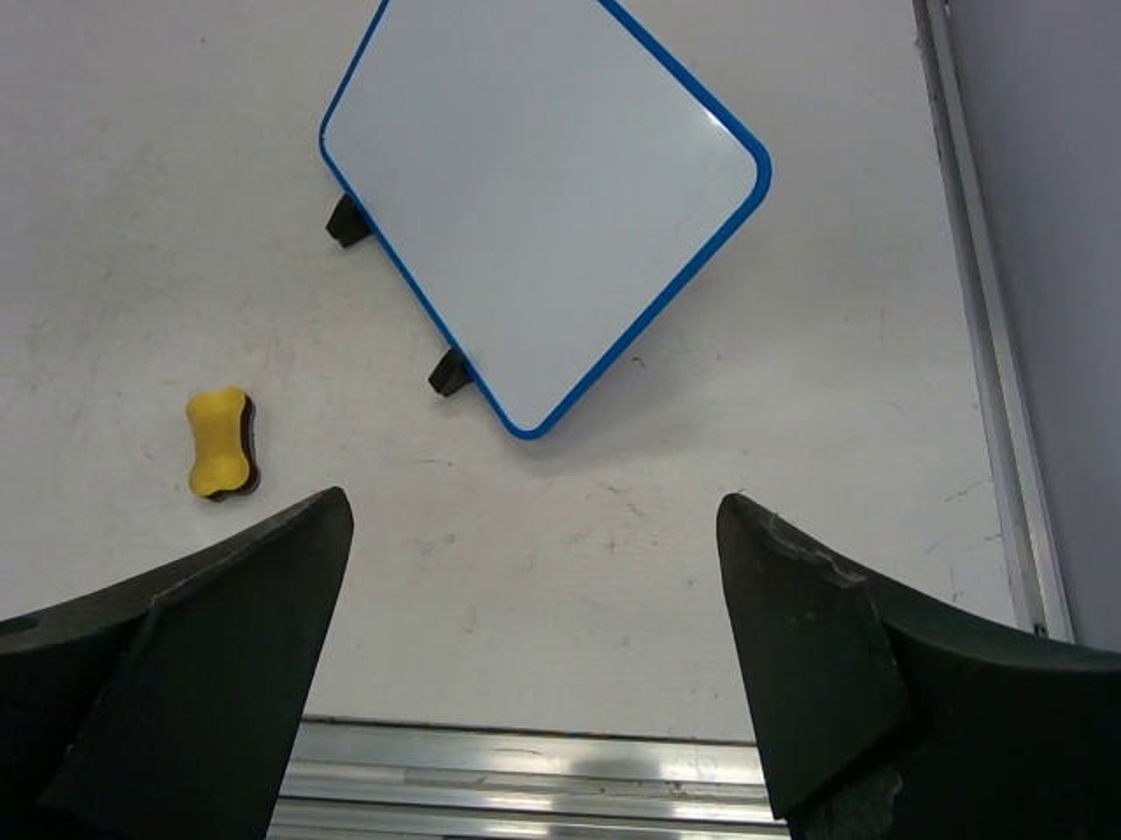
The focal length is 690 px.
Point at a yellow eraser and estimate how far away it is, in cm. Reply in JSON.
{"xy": [219, 415], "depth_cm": 44.7}
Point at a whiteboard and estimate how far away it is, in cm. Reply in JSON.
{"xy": [543, 170], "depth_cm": 38.6}
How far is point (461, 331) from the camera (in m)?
0.435
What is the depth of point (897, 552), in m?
0.399
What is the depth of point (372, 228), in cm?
47.8
